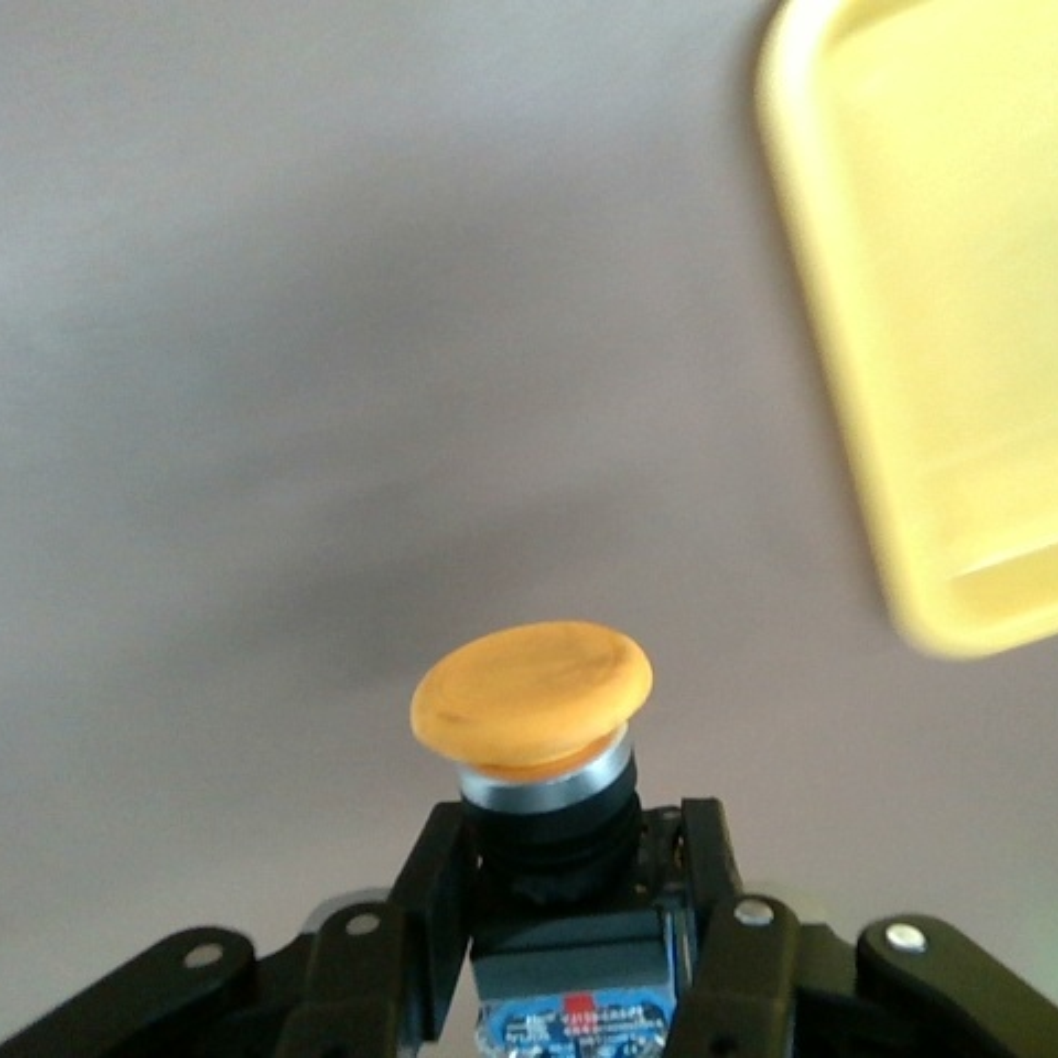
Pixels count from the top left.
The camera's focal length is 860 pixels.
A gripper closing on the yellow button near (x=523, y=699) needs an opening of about 3.7 cm.
